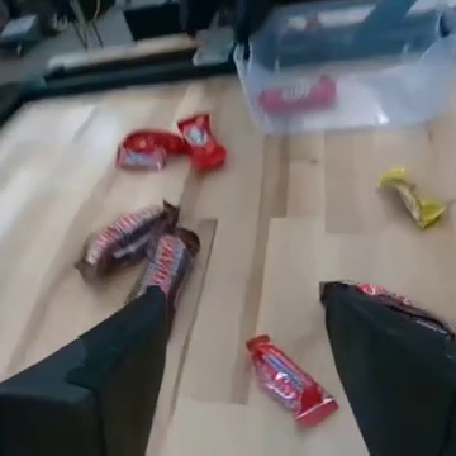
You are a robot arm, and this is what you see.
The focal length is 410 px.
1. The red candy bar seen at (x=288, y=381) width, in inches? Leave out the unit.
0.8
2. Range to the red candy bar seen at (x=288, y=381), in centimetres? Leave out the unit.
22.7
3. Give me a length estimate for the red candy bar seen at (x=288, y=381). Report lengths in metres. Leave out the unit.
0.059
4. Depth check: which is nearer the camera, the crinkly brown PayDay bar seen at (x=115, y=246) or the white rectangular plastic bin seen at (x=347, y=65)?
crinkly brown PayDay bar
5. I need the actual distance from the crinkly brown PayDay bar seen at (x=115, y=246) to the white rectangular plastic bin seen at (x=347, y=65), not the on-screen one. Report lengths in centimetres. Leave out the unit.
35.9
